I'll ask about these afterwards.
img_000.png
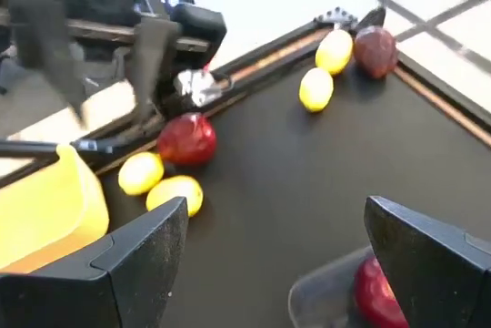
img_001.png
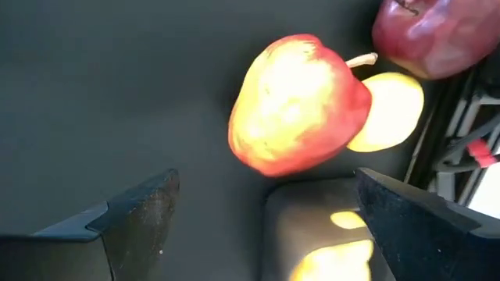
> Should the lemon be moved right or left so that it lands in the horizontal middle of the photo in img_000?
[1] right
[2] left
1
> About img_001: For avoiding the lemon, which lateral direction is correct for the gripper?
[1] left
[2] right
1
